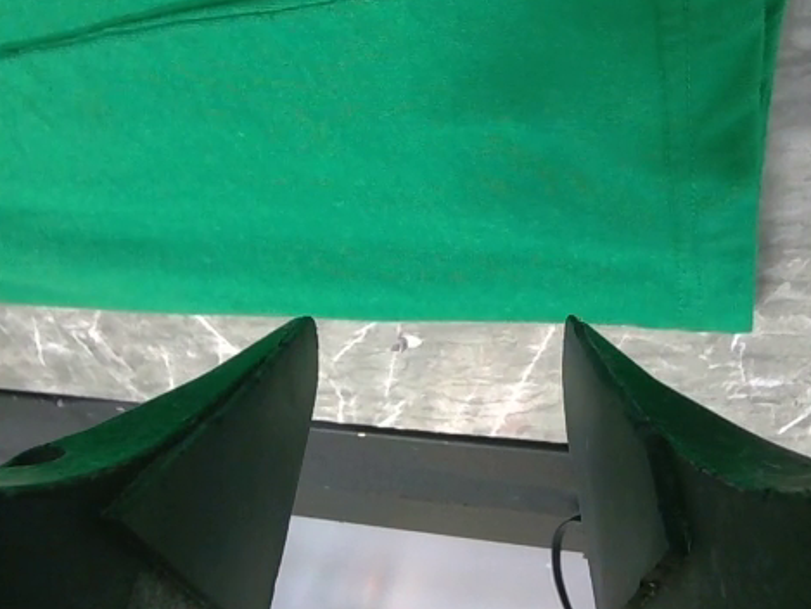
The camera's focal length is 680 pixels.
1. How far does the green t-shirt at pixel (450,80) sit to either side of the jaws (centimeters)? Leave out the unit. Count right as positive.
0.2
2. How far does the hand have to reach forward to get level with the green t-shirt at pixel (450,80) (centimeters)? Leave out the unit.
5.7
